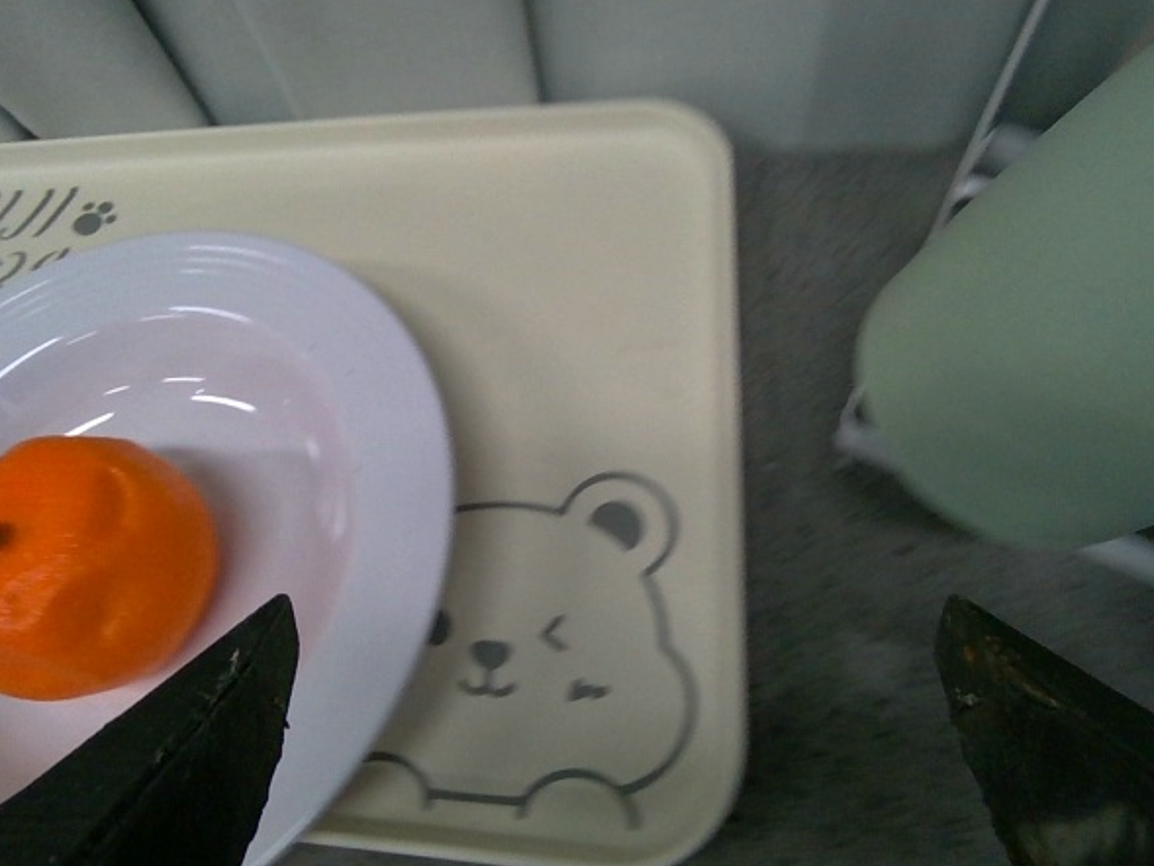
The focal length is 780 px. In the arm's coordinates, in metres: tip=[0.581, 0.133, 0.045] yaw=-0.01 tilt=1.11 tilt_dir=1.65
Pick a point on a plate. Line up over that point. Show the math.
Plate: pixel (369, 424)
Going straight down, the gripper lands at: (644, 782)
Gap right in the image ≈ -0.075 m
Gap up in the image ≈ 0.095 m
Image right, in the arm's axes = (cos(yaw), sin(yaw)) = (cos(-0.01), sin(-0.01)) = (1.000, -0.010)
Image up, in the arm's axes = (-sin(yaw), cos(yaw)) = (0.010, 1.000)
Move = gap right × image right + gap up × image up = -0.075 × (1.000, -0.010) + 0.095 × (0.010, 1.000) = (-0.074, 0.096) m
Target = tip + move = (0.581, 0.133) + (-0.074, 0.096) = (0.507, 0.229) m
Length of the move = √((-0.074)² + 0.096²) = 0.121 m
Lined up before moving (within 0.02 m)? 0.121 ≥ 0.02, so no
